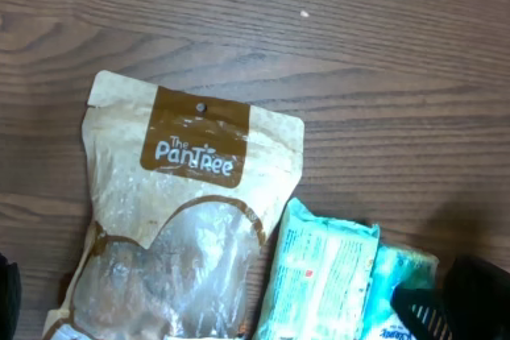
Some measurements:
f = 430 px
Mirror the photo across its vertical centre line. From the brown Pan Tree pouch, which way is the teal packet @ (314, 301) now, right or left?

left

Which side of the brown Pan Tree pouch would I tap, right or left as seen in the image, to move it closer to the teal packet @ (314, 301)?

left

